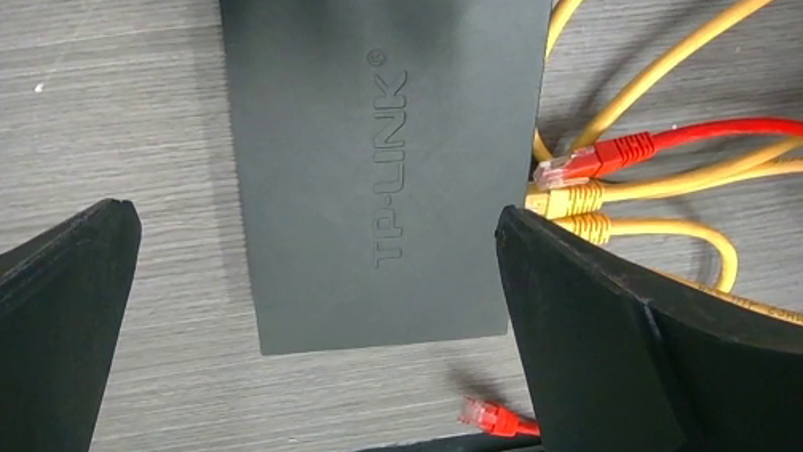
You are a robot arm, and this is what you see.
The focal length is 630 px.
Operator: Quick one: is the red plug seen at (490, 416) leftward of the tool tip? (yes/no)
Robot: no
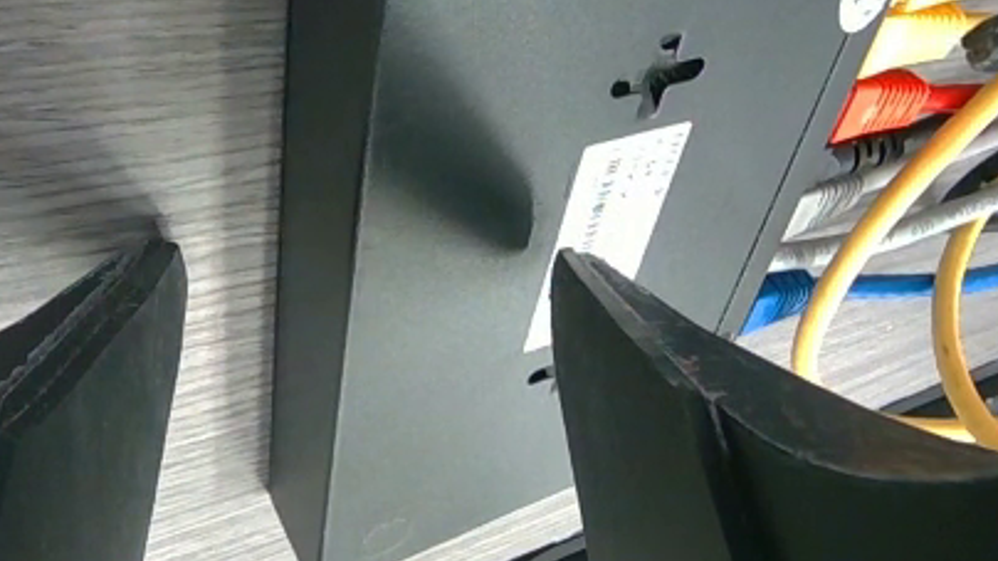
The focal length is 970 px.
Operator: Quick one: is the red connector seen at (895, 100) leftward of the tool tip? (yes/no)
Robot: no
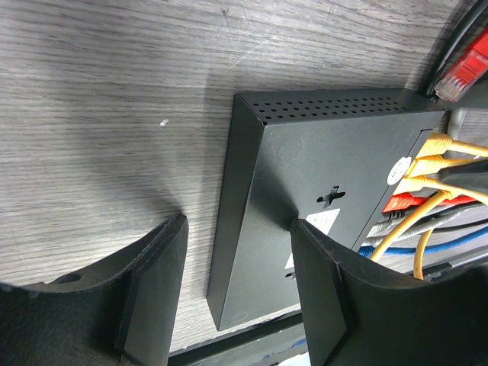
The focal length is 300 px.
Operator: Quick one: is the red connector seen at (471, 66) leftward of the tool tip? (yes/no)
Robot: no
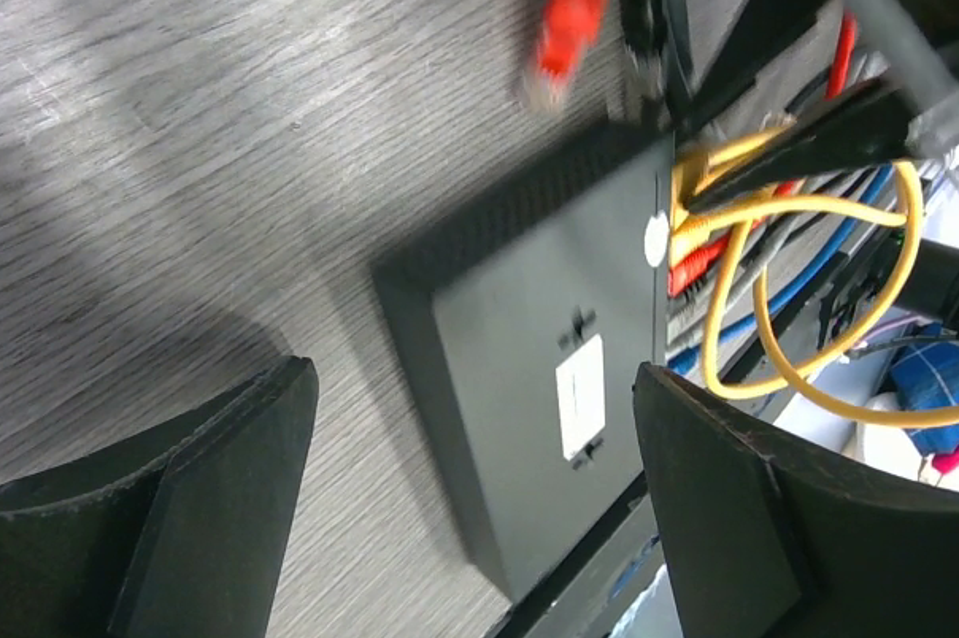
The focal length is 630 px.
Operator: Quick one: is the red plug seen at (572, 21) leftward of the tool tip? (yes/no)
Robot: no
